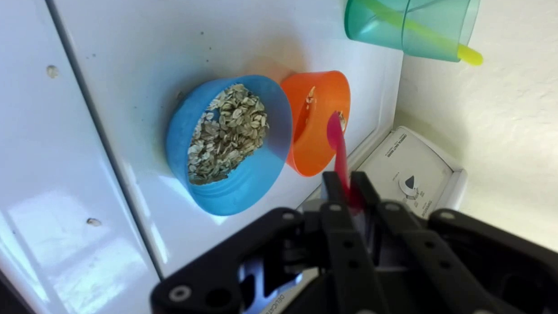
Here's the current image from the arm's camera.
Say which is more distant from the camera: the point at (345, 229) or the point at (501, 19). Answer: The point at (501, 19).
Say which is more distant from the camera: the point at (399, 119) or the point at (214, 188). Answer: The point at (399, 119).
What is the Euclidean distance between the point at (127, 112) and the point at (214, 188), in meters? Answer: 0.10 meters.
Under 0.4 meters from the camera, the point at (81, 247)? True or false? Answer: True.
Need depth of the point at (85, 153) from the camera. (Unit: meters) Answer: 0.22 meters.
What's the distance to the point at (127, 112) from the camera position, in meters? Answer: 0.23 meters.
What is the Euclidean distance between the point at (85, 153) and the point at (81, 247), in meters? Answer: 0.07 meters.
